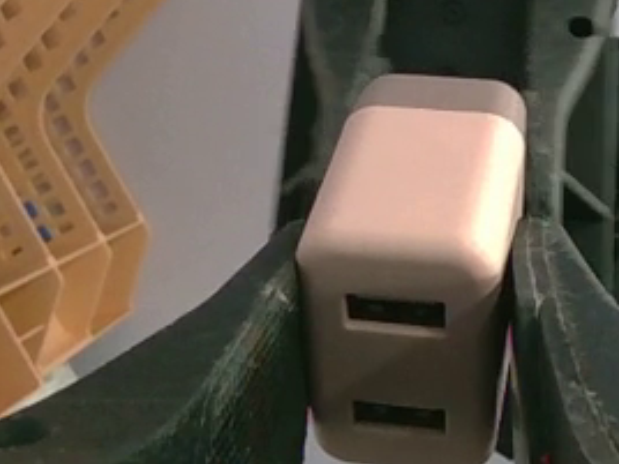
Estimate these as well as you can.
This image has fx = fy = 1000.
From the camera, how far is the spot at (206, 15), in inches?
~32.6 in
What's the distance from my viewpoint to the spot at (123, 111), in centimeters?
~85.9 cm
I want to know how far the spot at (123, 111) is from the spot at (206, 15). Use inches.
~4.3 in
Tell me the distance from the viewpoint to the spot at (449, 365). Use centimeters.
~12.8 cm
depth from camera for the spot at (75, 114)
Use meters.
~0.861 m
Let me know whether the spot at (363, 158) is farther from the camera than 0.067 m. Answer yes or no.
yes
